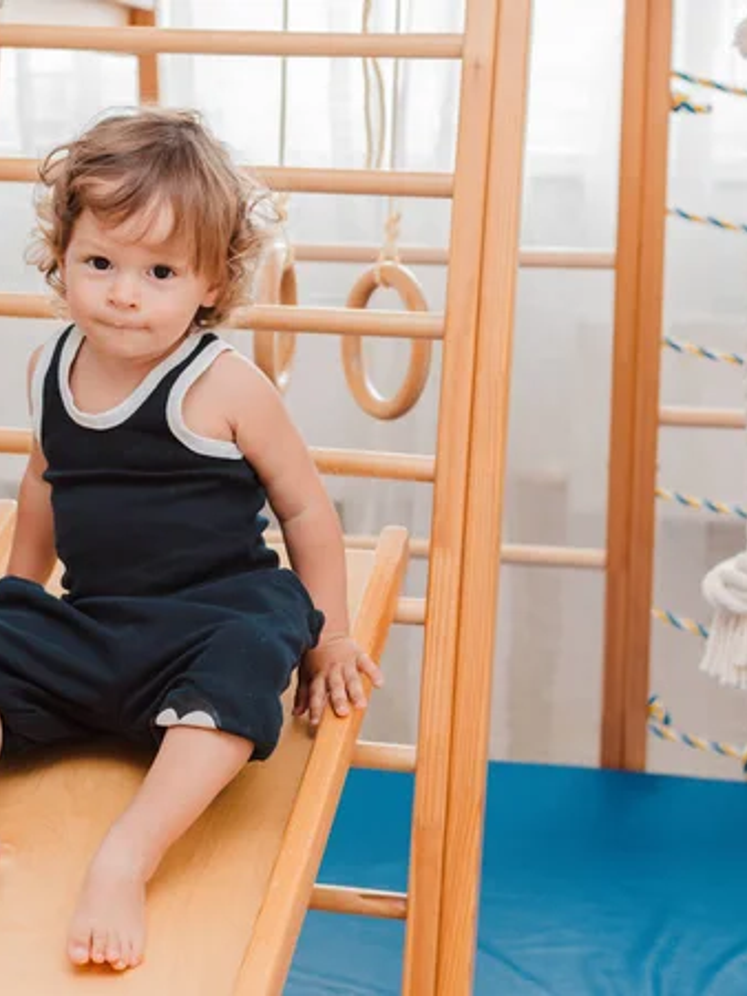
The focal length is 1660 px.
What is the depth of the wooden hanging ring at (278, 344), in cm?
155.1
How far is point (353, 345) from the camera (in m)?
1.616
